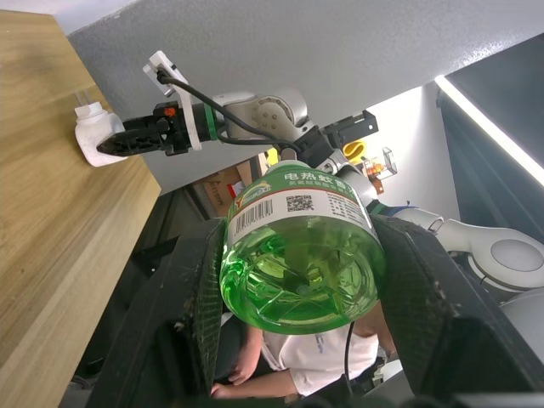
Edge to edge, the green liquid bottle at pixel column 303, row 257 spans 3.9 cm.
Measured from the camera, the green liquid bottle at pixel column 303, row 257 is 8.2 cm away.
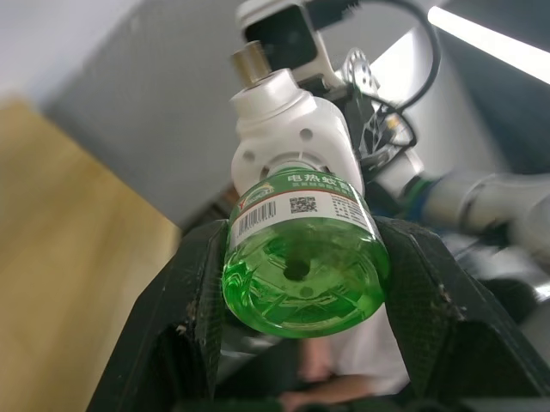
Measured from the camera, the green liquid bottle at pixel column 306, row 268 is 8.2 cm away.
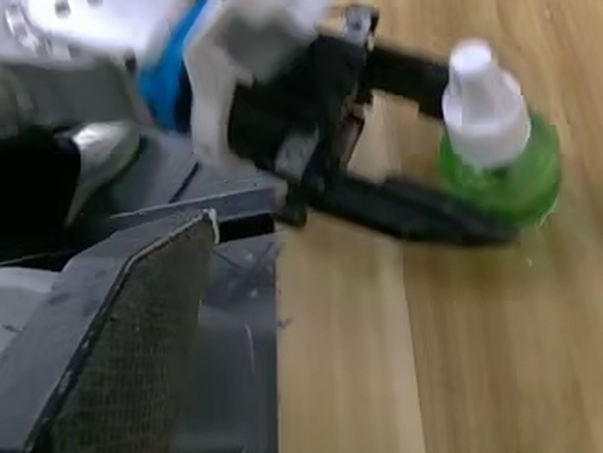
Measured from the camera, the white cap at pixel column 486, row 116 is 26.4 cm away.
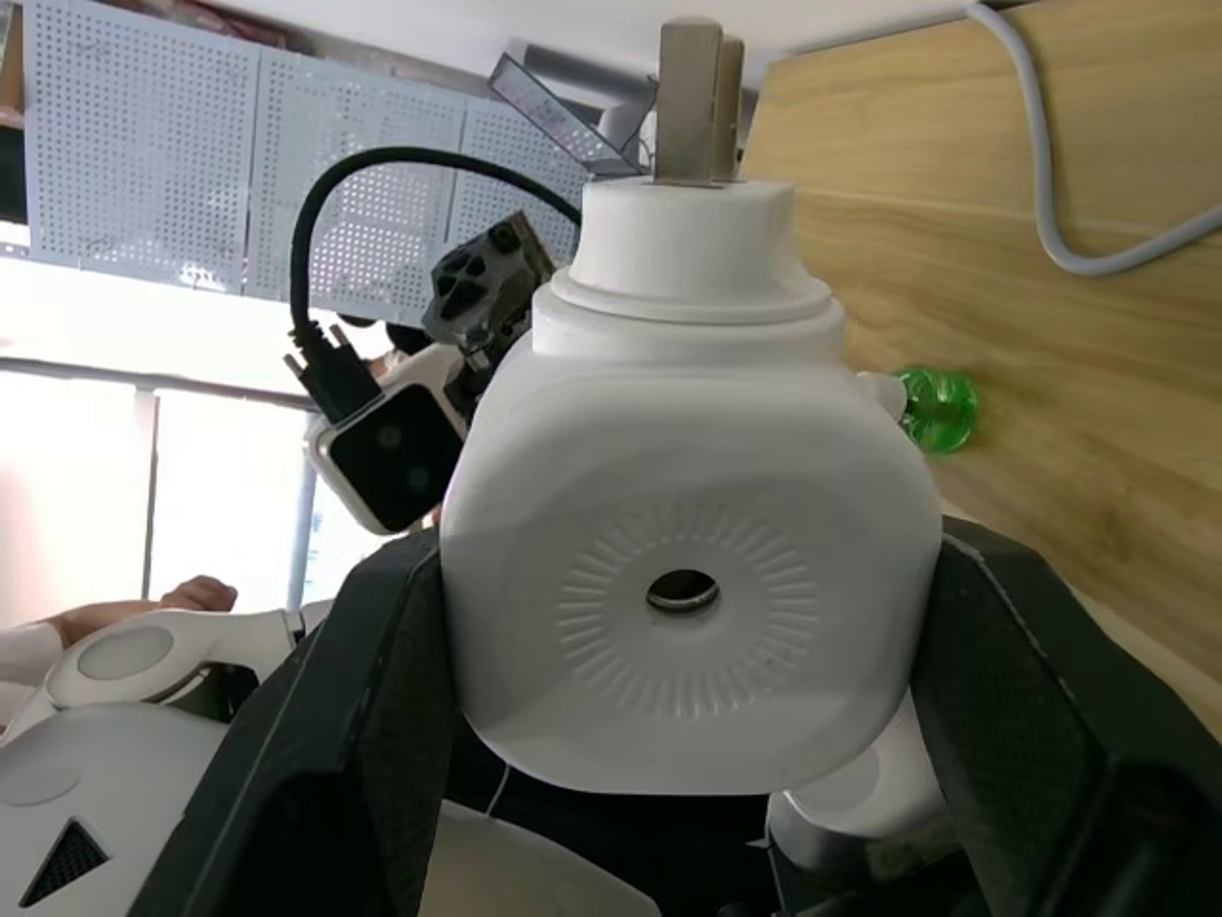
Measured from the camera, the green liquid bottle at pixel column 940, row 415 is 38.7 cm away.
